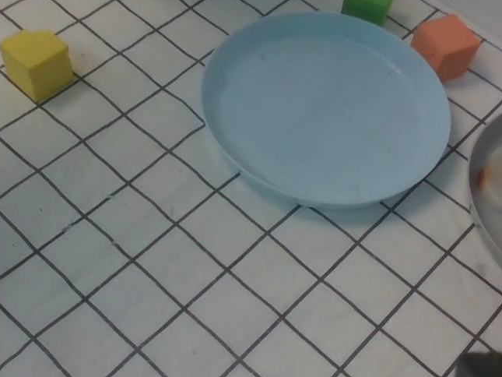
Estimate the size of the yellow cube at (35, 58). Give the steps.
True size ≈ 4.8 cm
Edges: (22, 31), (53, 93)
Size in pixels = √((53 − 22)² + (93 − 31)²) = 69 px
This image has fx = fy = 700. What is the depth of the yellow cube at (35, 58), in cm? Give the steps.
Depth = focal length × true size ÷ size in pixels = 700 × 4.8 ÷ 69 = 48.7 cm
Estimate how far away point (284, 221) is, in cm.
48.9
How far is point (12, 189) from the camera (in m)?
0.486
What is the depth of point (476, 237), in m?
0.493
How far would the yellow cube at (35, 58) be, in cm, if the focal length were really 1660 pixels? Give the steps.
Depth = focal length × true size ÷ size in pixels = 1660 × 4.8 ÷ 69 = 115.5 cm
